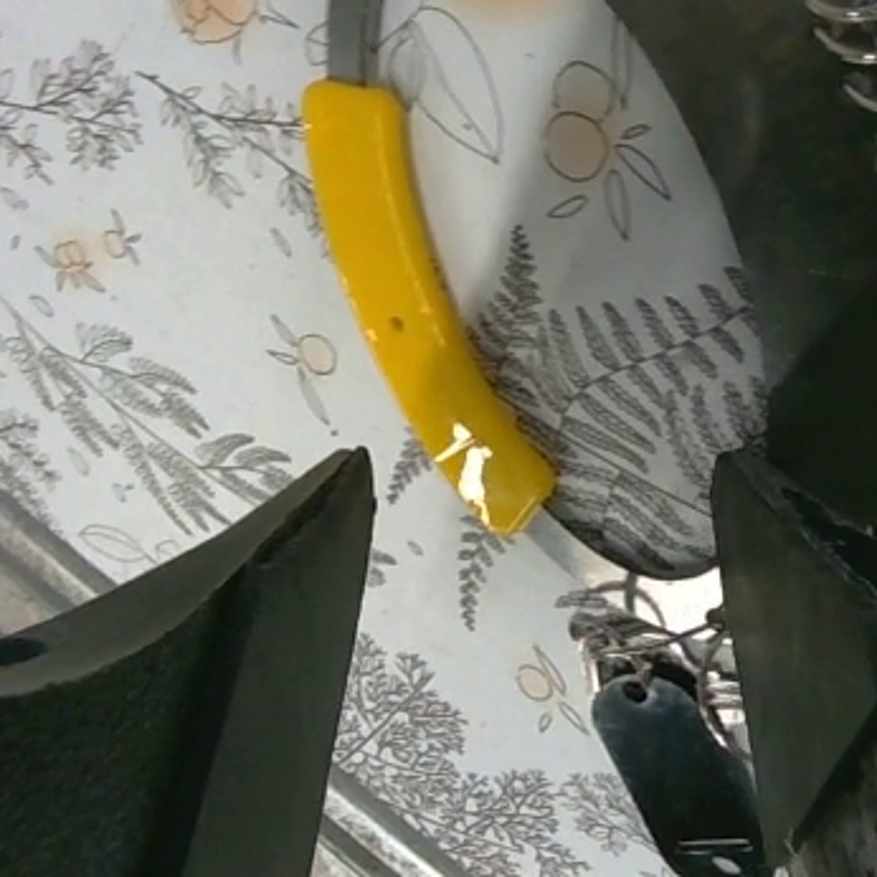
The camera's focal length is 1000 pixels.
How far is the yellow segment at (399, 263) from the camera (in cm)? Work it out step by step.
True span: about 8.1 cm
Endpoints: (324, 81), (511, 533)
Span in the image = sqrt((511 - 324)^2 + (533 - 81)^2) = 489 px
Distance from the camera = focal length * true span / span in the image = 1000 * 8.1 / 489 = 16.6 cm
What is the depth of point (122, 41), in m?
0.182
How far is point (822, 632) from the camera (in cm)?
9.4
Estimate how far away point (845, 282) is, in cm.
13.5
